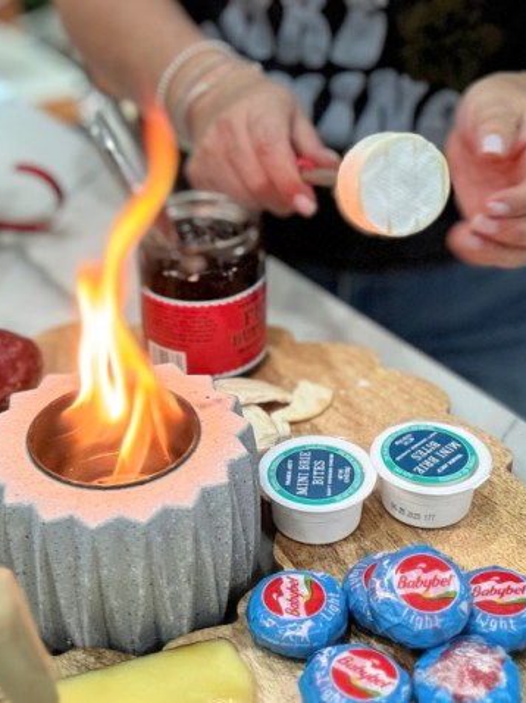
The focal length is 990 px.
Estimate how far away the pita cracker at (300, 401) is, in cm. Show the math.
Opposite edges: (319, 383), (287, 422)
Physical size: about 4.2 cm
Apparent size = sqrt((319 - 287)^2 + (422 - 383)^2) = 50 px
Distance from the camera = focal length * physical size / apparent size = 990 * 4.2 / 50 = 83.2 cm
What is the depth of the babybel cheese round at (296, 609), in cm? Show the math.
Opposite edges: (244, 613), (347, 613)
Physical size: about 6.3 cm
Apparent size = 347 - 244 = 103 px
Distance from the camera = focal length * physical size / apparent size = 990 * 6.3 / 103 = 60.6 cm
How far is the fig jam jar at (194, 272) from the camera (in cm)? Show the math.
Opposite edges: (201, 190), (201, 375)
Physical size: about 15.5 cm
Apparent size = 375 - 190 = 185 px
Distance from the camera = focal length * physical size / apparent size = 990 * 15.5 / 185 = 82.9 cm
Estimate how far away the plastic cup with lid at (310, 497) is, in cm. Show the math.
Opposite edges: (258, 479), (376, 479)
Physical size: about 8.2 cm
Apparent size = 376 - 258 = 118 px
Distance from the camera = focal length * physical size / apparent size = 990 * 8.2 / 118 = 68.8 cm
